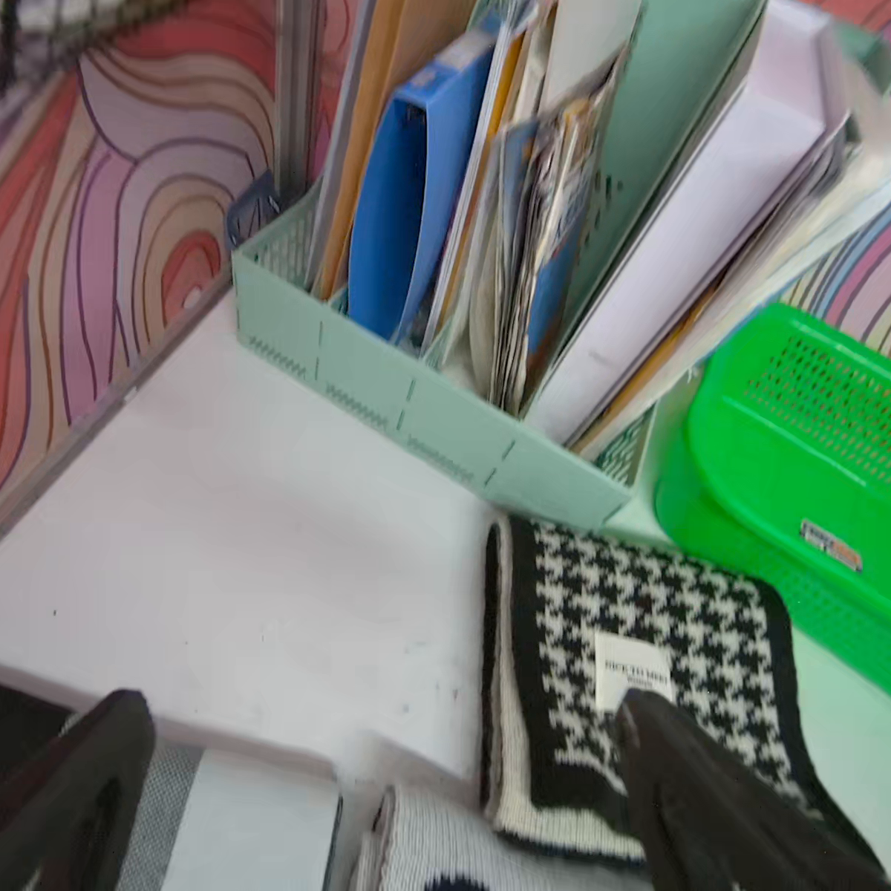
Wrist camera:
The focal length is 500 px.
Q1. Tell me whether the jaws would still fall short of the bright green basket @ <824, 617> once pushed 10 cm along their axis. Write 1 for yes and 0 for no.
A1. 1

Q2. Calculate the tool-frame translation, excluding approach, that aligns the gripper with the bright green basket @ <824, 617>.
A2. right: 32.1 cm / down: 18.1 cm

